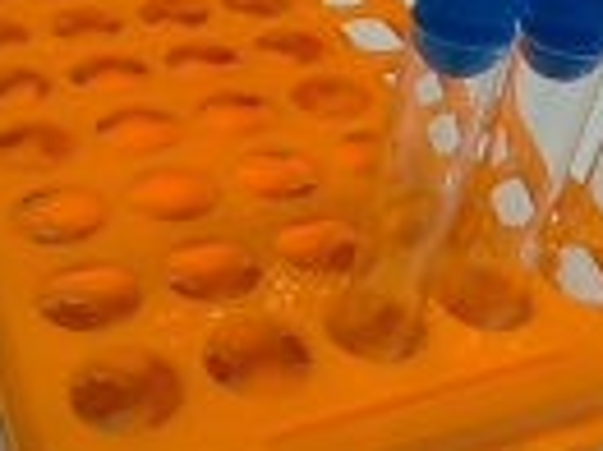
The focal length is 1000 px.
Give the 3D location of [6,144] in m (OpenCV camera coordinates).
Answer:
(-0.062, -0.017, 0.209)

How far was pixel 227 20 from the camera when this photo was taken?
0.822 feet

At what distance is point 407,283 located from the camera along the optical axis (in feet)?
0.552

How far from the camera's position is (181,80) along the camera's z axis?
0.229 metres

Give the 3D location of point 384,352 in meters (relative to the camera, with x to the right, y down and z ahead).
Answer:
(0.014, 0.022, 0.172)

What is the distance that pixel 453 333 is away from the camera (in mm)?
177

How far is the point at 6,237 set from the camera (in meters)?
0.184

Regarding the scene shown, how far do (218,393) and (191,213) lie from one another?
1.92 inches

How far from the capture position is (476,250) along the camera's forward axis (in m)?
0.179

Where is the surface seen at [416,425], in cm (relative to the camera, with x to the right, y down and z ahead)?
(1.9, 3.3, 16.6)

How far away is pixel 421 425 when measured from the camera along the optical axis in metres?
0.167

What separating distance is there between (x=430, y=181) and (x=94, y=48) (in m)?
0.112

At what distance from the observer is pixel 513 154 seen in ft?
0.537

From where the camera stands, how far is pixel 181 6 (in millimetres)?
257

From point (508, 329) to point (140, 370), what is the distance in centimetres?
6.7

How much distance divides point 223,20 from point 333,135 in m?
0.053

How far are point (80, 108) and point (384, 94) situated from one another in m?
0.069
